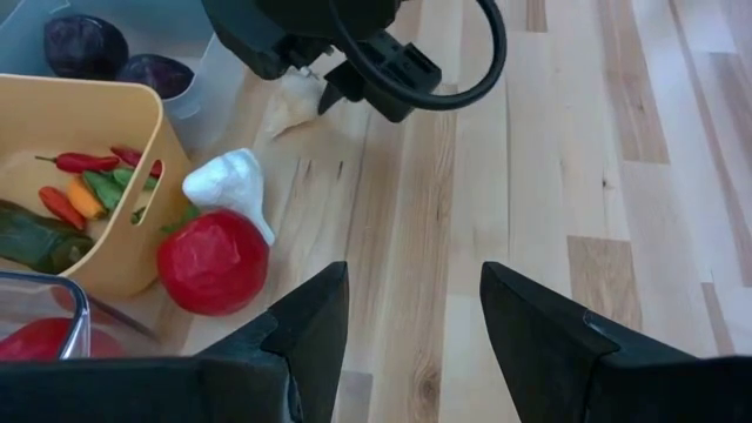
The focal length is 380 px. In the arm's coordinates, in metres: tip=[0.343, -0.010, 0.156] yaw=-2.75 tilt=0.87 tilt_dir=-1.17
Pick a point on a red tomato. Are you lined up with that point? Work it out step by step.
Red tomato: pixel (213, 261)
Spot straight below the gripper: (399, 366)
Error right in the image ≈ -0.110 m
Error up in the image ≈ 0.051 m
Image right, in the arm's axes = (cos(yaw), sin(yaw)) = (cos(-2.75), sin(-2.75)) = (-0.924, -0.382)
Image up, in the arm's axes = (-sin(yaw), cos(yaw)) = (0.382, -0.924)
Move = error right × image right + error up × image up = -0.110 × (-0.924, -0.382) + 0.051 × (0.382, -0.924) = (0.121, -0.005) m
Target = tip + move = (0.343, -0.010) + (0.121, -0.005) = (0.464, -0.015) m
Distance to move = √(0.121² + (-0.005)²) = 0.121 m
Lined up (within 0.02 m)? 0.121 ≥ 0.02, so no
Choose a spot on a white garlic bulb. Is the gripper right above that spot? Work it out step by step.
White garlic bulb: pixel (226, 186)
Spot straight below the gripper: (399, 366)
Error right in the image ≈ -0.118 m
Error up in the image ≈ 0.110 m
Image right, in the arm's axes = (cos(yaw), sin(yaw)) = (cos(-2.75), sin(-2.75)) = (-0.924, -0.382)
Image up, in the arm's axes = (-sin(yaw), cos(yaw)) = (0.382, -0.924)
Move = error right × image right + error up × image up = -0.118 × (-0.924, -0.382) + 0.110 × (0.382, -0.924) = (0.151, -0.057) m
Target = tip + move = (0.343, -0.010) + (0.151, -0.057) = (0.494, -0.067) m
Distance to move = √(0.151² + (-0.057)²) = 0.161 m
Lined up (within 0.02 m)? 0.161 ≥ 0.02, so no
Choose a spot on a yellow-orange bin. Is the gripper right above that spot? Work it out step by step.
Yellow-orange bin: pixel (111, 129)
Spot straight below the gripper: (399, 366)
Error right in the image ≈ -0.226 m
Error up in the image ≈ 0.171 m
Image right, in the arm's axes = (cos(yaw), sin(yaw)) = (cos(-2.75), sin(-2.75)) = (-0.924, -0.382)
Image up, in the arm's axes = (-sin(yaw), cos(yaw)) = (0.382, -0.924)
Move = error right × image right + error up × image up = -0.226 × (-0.924, -0.382) + 0.171 × (0.382, -0.924) = (0.274, -0.072) m
Target = tip + move = (0.343, -0.010) + (0.274, -0.072) = (0.617, -0.082) m
Distance to move = √(0.274² + (-0.072)²) = 0.283 m
Lined up (within 0.02 m)? 0.283 ≥ 0.02, so no
